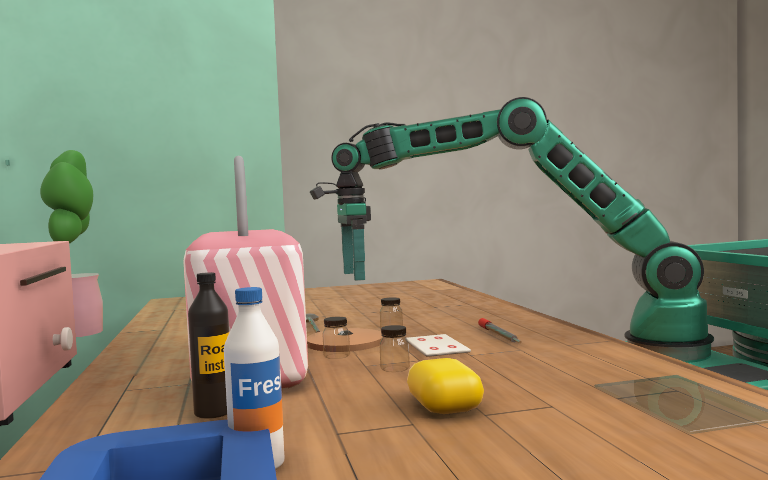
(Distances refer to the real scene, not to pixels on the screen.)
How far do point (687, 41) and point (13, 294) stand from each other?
4.485 m

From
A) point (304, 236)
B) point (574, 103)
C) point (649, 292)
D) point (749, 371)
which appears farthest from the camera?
point (574, 103)

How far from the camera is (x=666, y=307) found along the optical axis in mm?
1294

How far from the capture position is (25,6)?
7.010 ft

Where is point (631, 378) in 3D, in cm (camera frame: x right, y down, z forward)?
(42.6, 23.8, 105.2)

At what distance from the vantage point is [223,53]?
229.9 cm

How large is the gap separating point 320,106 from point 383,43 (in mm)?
558

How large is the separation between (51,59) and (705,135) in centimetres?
408.0

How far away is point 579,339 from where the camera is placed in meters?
1.350

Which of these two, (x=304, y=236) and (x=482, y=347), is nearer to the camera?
(x=482, y=347)

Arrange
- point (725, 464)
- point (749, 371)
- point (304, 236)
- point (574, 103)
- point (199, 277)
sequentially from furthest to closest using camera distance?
point (574, 103), point (304, 236), point (749, 371), point (199, 277), point (725, 464)

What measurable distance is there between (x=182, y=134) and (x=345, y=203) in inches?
43.78

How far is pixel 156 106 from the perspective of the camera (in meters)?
2.253

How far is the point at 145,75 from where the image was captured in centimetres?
223.9

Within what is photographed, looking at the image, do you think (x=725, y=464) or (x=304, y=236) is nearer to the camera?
(x=725, y=464)

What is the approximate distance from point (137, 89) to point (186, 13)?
33.5cm

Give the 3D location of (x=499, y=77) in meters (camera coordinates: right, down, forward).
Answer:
(0.745, -1.049, 3.946)

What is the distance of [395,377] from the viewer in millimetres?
1113

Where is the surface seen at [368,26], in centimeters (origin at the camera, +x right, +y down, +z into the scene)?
(-9.5, -130.2, 373.0)

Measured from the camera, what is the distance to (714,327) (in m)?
4.432

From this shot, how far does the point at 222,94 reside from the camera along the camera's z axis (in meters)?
2.306

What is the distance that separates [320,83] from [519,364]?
112.14 inches

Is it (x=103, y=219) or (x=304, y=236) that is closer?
(x=103, y=219)
